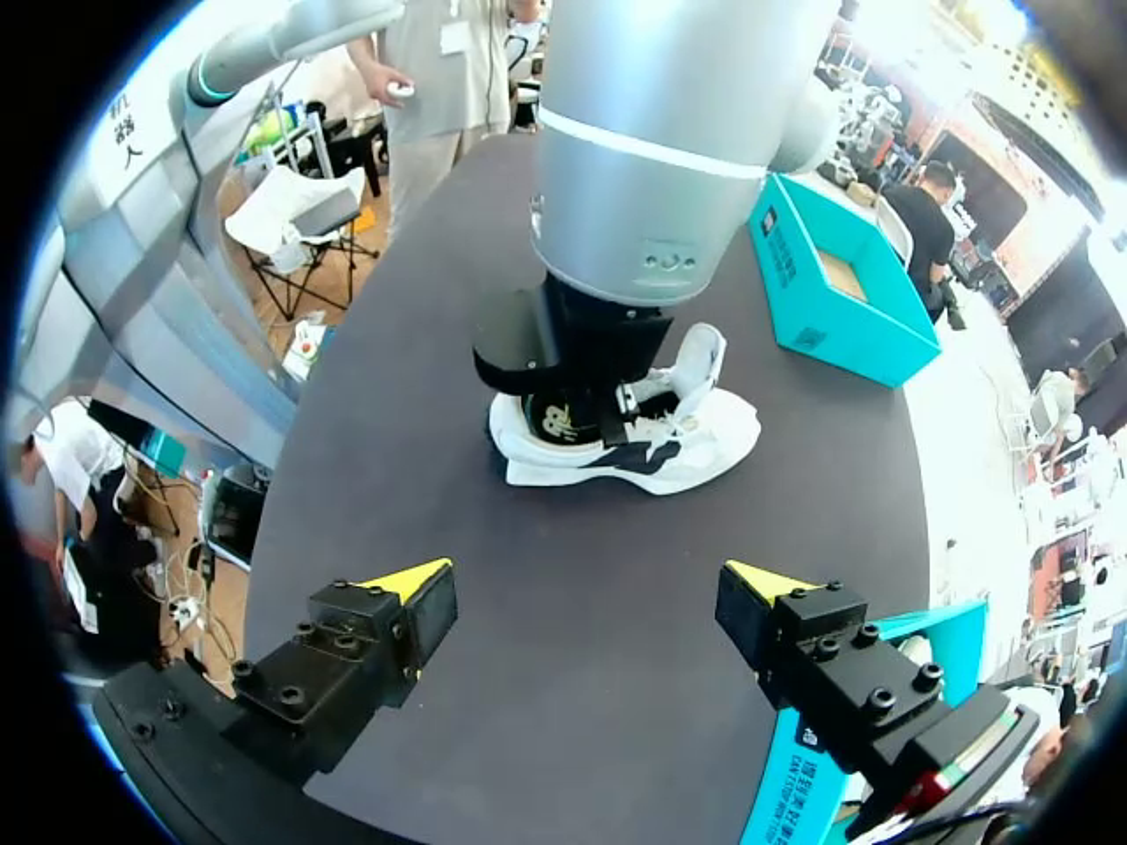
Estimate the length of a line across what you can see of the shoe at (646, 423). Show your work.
Physical size ≈ 25.6 cm
Edges: (505, 473), (731, 393)
Size in the image = √((731 − 505)² + (473 − 393)²) = 240 px
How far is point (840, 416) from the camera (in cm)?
47.5
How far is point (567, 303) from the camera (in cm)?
18.2
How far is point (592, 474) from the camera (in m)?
0.38
